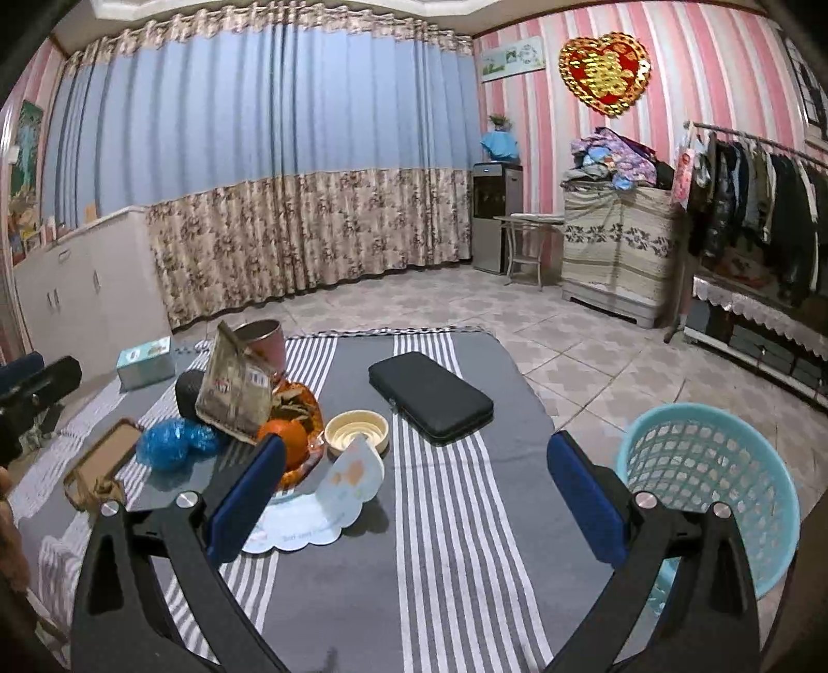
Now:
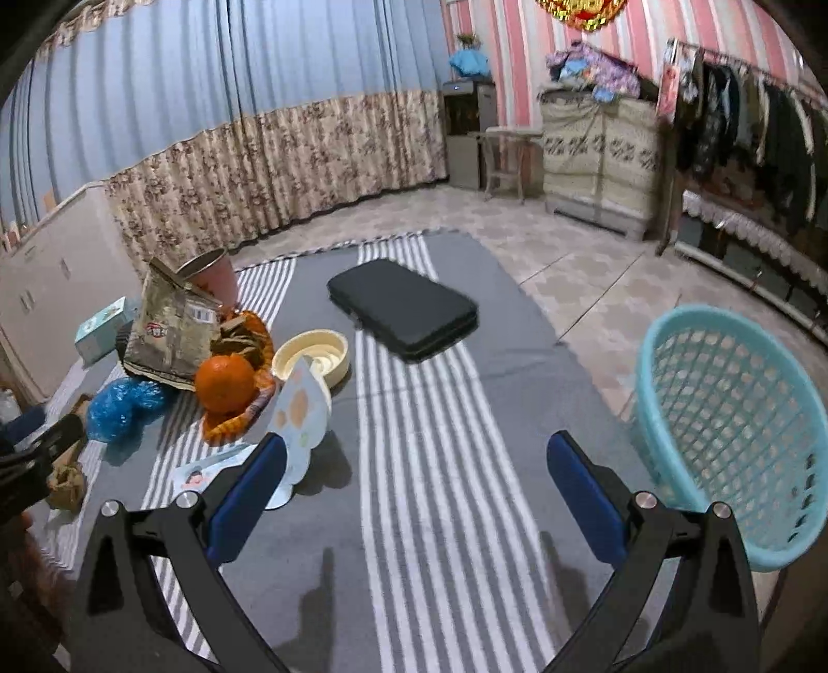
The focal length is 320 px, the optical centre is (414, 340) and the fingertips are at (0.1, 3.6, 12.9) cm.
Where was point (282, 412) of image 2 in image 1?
[338, 473]
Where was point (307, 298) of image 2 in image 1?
[348, 378]
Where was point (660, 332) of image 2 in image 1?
[641, 427]
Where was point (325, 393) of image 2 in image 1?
[382, 464]
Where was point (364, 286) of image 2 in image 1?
[401, 376]
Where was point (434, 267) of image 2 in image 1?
[459, 364]
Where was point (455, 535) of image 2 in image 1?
[466, 570]
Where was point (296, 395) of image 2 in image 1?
[353, 463]
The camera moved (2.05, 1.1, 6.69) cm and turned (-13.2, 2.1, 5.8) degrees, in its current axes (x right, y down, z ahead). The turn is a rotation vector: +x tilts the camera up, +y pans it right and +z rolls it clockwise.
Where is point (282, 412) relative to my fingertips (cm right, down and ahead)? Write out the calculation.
Match in image 1: (338, 473)
Lens distortion: too large to triangulate
Depth by eye ≈ 18.2 cm
Right of the camera ≈ -8.2 cm
Down from the camera ≈ 4.5 cm
Offset = (right, down, depth) − fingertips = (-8.2, 4.5, 18.2) − (0.1, 3.6, 12.9) = (-8.3, 0.9, 5.3) cm
Between the fingers? no
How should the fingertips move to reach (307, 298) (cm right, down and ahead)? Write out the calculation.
Match in image 1: (348, 378)
Lens distortion: too large to triangulate
Depth by eye ≈ 33.8 cm
Right of the camera ≈ -11.9 cm
Down from the camera ≈ -4.5 cm
Offset = (right, down, depth) − fingertips = (-11.9, -4.5, 33.8) − (0.1, 3.6, 12.9) = (-12.0, -8.1, 20.9) cm
Between the fingers? no
